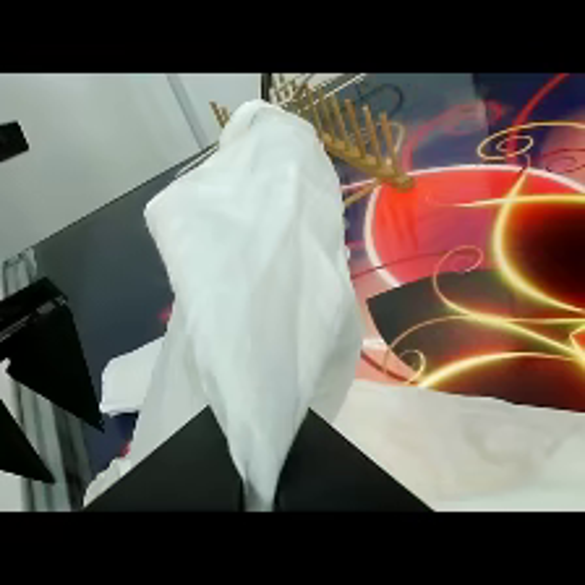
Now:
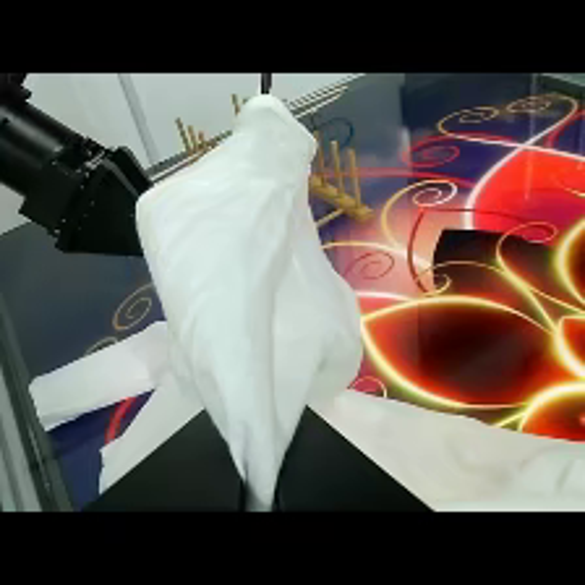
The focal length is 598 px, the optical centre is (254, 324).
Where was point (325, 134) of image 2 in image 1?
[374, 103]
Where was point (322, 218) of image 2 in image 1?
[356, 193]
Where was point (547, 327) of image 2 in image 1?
out of view
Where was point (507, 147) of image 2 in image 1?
out of view
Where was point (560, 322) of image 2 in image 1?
out of view
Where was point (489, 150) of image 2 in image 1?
out of view
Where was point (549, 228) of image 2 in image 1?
out of view
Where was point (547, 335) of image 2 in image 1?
out of view
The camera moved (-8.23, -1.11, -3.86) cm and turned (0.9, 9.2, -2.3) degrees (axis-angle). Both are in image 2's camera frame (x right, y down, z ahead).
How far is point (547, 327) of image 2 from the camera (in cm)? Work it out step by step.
Match in image 1: out of view, so can't triangulate
Depth by eye ≈ 62.2 cm
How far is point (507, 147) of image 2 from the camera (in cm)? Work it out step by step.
Match in image 1: out of view, so can't triangulate
Depth by eye ≈ 91.2 cm
